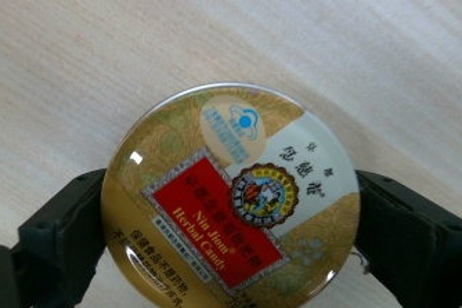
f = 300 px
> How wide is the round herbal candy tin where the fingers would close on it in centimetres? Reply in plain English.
The span of the round herbal candy tin from edge to edge is 5.9 centimeters.
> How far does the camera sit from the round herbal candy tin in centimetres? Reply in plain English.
From the viewpoint of this photo, the round herbal candy tin is 6.8 centimeters away.
